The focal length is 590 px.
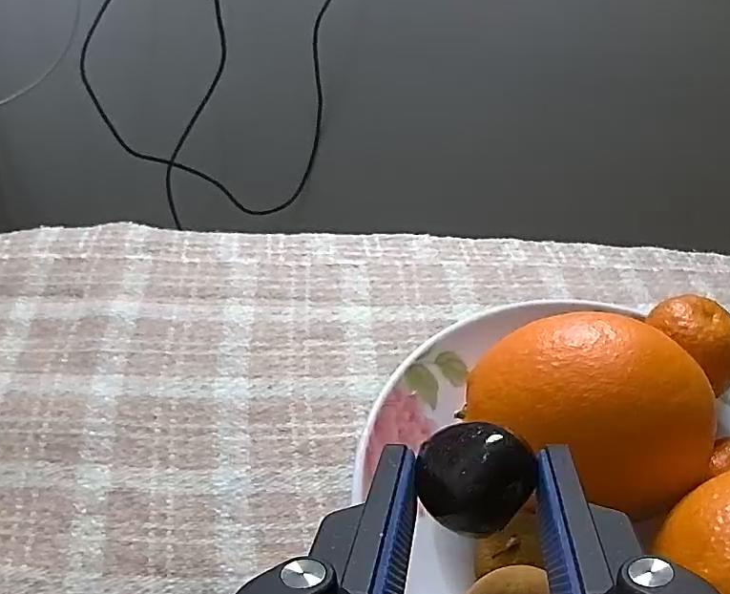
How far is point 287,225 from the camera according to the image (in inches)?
23.97

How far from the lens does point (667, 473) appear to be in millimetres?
137

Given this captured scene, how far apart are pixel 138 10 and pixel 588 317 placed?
44.1cm

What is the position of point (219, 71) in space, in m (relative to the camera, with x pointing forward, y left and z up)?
(0.471, 0.131, 0.192)

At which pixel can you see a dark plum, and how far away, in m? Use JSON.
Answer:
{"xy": [476, 477], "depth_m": 0.109}

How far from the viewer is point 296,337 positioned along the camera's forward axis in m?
0.23

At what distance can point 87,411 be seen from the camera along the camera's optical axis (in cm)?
19.1

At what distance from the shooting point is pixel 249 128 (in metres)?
0.52

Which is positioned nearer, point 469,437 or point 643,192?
point 469,437

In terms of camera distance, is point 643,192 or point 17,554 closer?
point 17,554

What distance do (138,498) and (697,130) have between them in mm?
662

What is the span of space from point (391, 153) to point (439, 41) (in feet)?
0.40

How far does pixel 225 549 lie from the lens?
163 mm

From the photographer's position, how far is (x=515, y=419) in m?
0.15

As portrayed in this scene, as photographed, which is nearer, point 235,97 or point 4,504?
point 4,504

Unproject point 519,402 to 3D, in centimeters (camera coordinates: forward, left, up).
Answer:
(14.8, -4.0, -2.8)

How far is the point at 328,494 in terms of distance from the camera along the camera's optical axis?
7.17 inches

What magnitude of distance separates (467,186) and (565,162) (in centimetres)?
11.1
